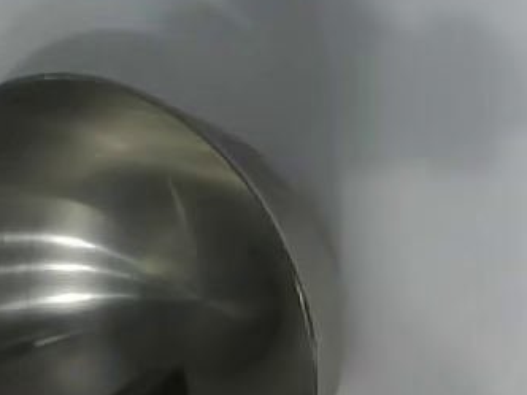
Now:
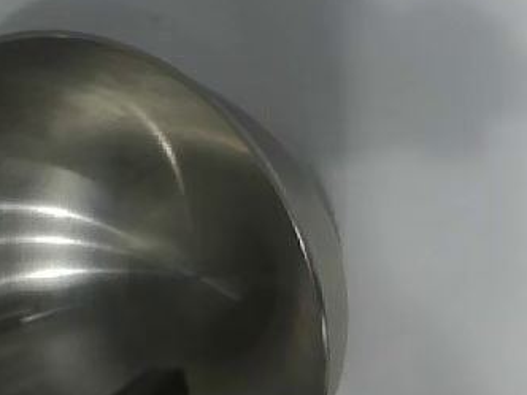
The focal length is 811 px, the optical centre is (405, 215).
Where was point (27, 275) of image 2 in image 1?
[41, 300]
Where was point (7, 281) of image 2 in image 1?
[21, 306]
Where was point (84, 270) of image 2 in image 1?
[96, 295]
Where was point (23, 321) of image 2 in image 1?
[35, 344]
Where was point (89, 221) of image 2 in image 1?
[101, 249]
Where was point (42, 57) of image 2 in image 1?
[54, 98]
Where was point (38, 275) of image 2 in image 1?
[51, 300]
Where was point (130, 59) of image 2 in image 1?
[136, 98]
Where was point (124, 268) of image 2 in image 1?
[134, 293]
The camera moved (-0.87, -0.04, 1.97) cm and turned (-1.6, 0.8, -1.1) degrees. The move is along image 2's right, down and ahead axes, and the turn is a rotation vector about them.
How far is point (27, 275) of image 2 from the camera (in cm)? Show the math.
Same point in image 1: (41, 300)
Lens distortion: small
With the camera's turn undone = (41, 300) rotated by (1.6, -0.8, 1.1) degrees = (27, 271)
Parallax in y = 271 - 275 = -4 px, too small to triangulate
Depth ≈ 35.2 cm
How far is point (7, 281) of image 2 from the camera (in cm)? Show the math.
Same point in image 1: (21, 306)
Lens distortion: small
With the camera's turn undone = (21, 306) rotated by (1.6, -0.8, 1.1) degrees = (7, 276)
Parallax in y = 276 - 281 = -5 px, too small to triangulate
Depth ≈ 34.5 cm
